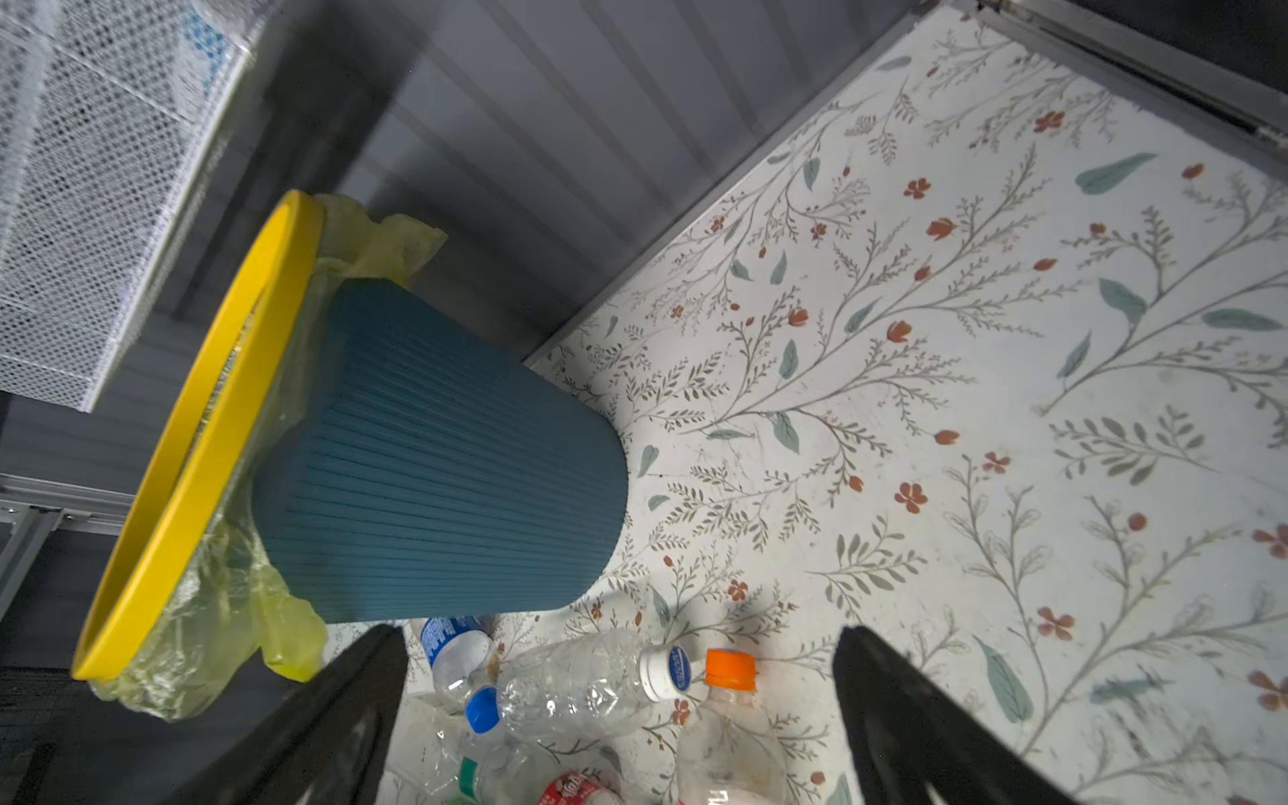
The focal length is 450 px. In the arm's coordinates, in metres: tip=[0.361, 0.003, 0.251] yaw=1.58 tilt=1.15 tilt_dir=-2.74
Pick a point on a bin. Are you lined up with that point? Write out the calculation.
Bin: pixel (431, 460)
Spot straight below the gripper: (891, 666)
Gap right in the picture ≈ -0.177 m
Gap up in the picture ≈ 0.101 m
Picture right, in the arm's axes = (cos(yaw), sin(yaw)) = (cos(1.58), sin(1.58)) = (-0.009, 1.000)
Picture up, in the arm's axes = (-sin(yaw), cos(yaw)) = (-1.000, -0.009)
Move = gap right · picture right + gap up · picture up = -0.177 · (-0.009, 1.000) + 0.101 · (-1.000, -0.009) = (-0.099, -0.178) m
New position = tip + move = (0.361, 0.003) + (-0.099, -0.178) = (0.262, -0.175) m
Length of the move = √((-0.099)² + (-0.178)²) = 0.204 m
Lined up (within 0.02 m)? 0.204 ≥ 0.02, so no
